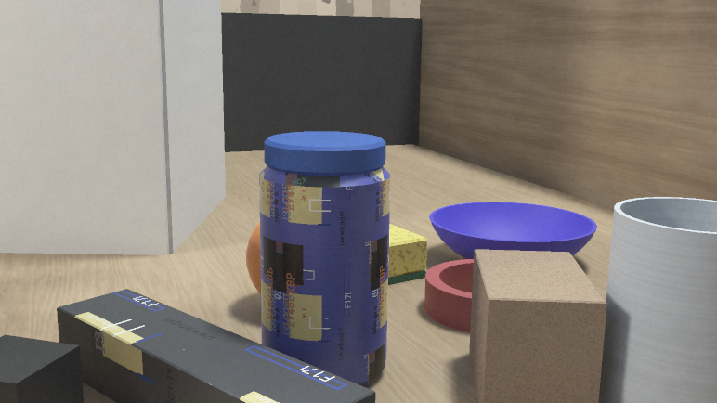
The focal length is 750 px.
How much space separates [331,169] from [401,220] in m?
0.424

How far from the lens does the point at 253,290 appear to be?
0.582 m

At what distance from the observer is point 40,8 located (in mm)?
626

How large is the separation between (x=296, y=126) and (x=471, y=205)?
610mm

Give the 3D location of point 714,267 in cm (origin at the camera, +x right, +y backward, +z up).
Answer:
(16.4, -34.3, -3.1)

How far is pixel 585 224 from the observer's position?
665mm

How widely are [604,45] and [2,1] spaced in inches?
25.29

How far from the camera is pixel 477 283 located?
428 mm

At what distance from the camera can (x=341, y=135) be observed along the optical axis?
0.431m

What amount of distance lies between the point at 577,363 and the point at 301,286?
0.146 metres

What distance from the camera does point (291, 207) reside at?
0.392 m

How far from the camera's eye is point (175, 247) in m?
0.685

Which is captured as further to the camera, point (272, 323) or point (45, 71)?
point (45, 71)

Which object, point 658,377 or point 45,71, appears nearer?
point 658,377

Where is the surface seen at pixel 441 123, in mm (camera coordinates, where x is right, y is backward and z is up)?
(143, -1289, 135)

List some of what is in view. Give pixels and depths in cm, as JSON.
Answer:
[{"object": "box", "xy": [536, 339], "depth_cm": 37.4}, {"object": "bowl", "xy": [511, 227], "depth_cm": 71.6}, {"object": "jar", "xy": [326, 251], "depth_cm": 39.3}]

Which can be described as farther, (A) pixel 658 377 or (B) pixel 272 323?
(B) pixel 272 323

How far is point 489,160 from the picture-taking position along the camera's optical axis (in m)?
1.150
